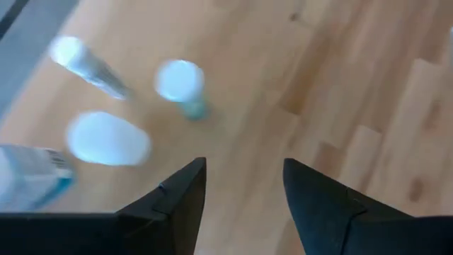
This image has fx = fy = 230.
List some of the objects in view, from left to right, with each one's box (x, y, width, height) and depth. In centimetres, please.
- white bottle: [0, 144, 74, 68], 14.9 cm
- small bottle with white cap: [50, 36, 78, 64], 13.7 cm
- white bottle: [67, 111, 84, 55], 13.6 cm
- small bottle with white cap: [155, 60, 52, 60], 14.4 cm

